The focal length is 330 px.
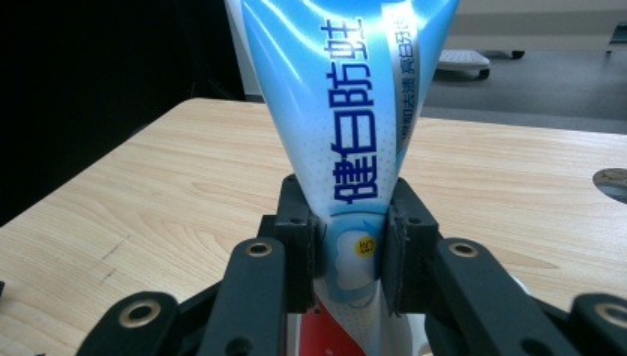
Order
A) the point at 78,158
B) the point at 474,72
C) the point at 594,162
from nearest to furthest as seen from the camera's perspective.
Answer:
1. the point at 594,162
2. the point at 78,158
3. the point at 474,72

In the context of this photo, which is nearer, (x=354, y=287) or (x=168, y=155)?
(x=354, y=287)

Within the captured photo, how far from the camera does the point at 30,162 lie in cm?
111.0

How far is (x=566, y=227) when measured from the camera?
24.6cm

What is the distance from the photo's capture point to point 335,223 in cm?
8.2

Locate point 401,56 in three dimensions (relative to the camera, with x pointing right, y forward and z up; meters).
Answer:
(0.020, 0.074, 0.028)

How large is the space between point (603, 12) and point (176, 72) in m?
1.637

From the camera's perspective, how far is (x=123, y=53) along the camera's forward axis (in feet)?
4.157

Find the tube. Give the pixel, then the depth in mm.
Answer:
(333,110), 74 mm

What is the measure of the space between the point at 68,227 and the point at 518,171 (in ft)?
1.436

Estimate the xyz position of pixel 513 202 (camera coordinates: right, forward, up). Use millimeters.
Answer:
(168, 272, -20)

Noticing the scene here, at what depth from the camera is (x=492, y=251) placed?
238 mm

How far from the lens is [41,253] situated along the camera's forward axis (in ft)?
0.982

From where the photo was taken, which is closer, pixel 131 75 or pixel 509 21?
pixel 509 21

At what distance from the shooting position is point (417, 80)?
77mm

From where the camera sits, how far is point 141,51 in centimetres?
132.9

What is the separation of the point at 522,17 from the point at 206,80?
4.092ft

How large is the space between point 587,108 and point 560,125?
19.7 cm
